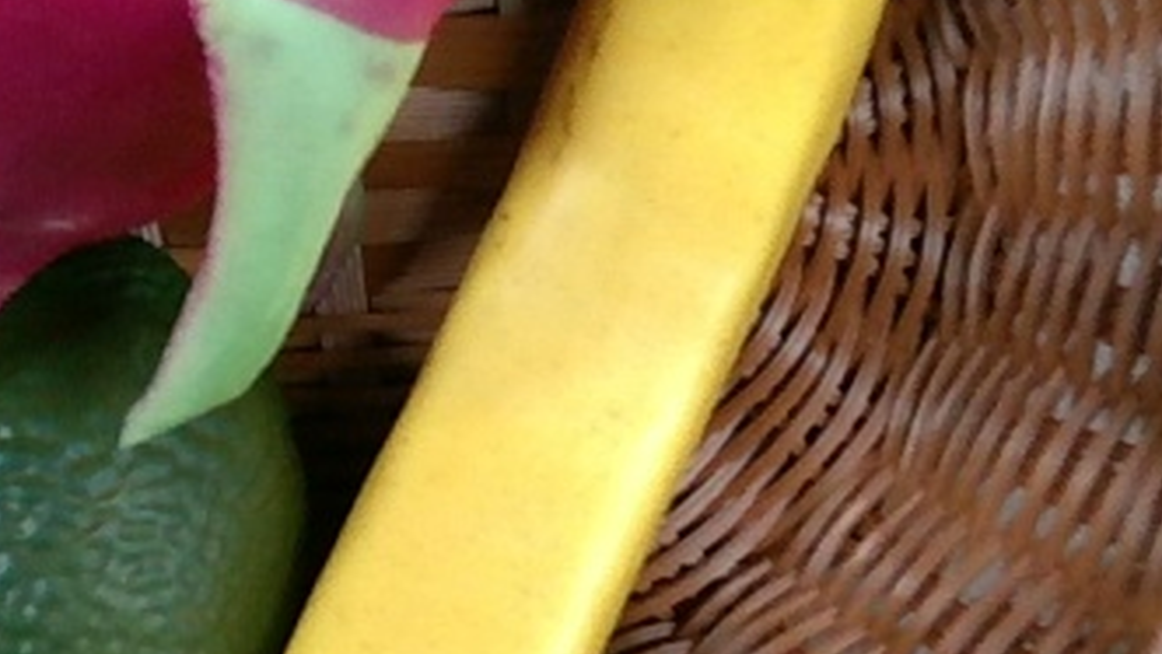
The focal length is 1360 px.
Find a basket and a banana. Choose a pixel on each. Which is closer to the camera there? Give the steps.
Basket: pixel (1034, 473), depth ≈ 17.2 cm
Banana: pixel (481, 571), depth ≈ 15.1 cm
Depths: 15.1 < 17.2
Closer to the camera: banana
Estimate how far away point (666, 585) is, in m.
0.203
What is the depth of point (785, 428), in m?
0.200
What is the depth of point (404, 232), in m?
0.195
